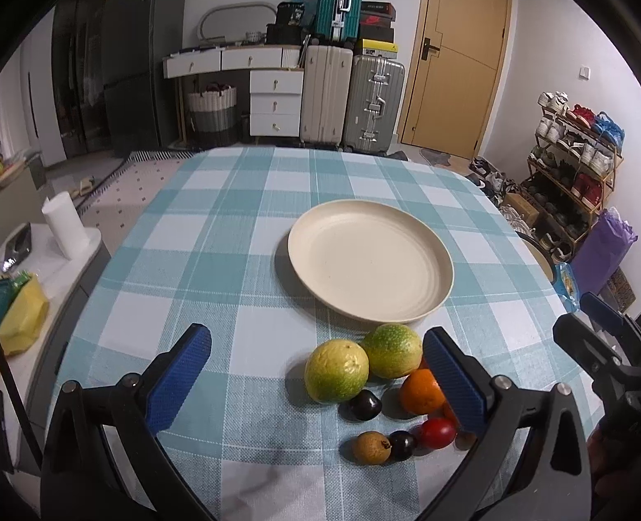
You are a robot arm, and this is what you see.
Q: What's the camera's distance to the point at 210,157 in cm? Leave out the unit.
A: 47.4
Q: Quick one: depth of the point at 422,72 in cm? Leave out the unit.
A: 156.6
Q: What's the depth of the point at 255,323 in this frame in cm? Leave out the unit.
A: 23.0
